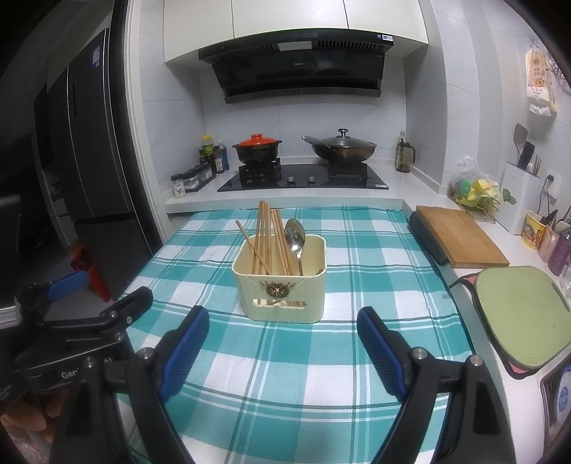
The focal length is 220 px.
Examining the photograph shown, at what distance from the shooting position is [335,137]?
0.92 m

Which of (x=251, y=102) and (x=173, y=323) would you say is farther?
(x=251, y=102)

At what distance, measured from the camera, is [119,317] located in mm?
104

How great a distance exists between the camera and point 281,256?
0.43 m

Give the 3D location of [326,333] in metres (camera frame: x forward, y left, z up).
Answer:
(0.379, -0.083, -0.161)

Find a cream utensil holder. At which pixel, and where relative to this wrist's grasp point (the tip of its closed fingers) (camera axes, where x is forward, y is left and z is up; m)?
(281, 281), offset (0.217, 0.001, -0.019)

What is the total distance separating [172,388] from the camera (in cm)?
6.8

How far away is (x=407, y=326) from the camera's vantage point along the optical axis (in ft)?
1.18

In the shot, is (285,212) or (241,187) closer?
(285,212)

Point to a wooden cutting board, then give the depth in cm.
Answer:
[460,235], 45.7 cm

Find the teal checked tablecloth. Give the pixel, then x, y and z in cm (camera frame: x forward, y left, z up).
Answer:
[357, 271], at (51.2, -18.3, -5.9)

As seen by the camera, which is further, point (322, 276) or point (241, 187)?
point (241, 187)

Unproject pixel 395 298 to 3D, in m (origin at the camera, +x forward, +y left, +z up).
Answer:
(0.422, -0.247, -0.112)

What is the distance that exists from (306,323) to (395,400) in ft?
0.73

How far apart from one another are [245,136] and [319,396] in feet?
4.40

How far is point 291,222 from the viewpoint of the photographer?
0.43 meters

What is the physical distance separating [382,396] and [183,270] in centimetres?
56.1

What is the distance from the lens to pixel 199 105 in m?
1.08

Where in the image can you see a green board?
(521,314)

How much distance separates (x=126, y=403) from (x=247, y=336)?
0.28 meters

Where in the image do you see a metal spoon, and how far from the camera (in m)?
[296,237], 0.427 m

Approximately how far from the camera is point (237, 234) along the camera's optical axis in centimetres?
70.8
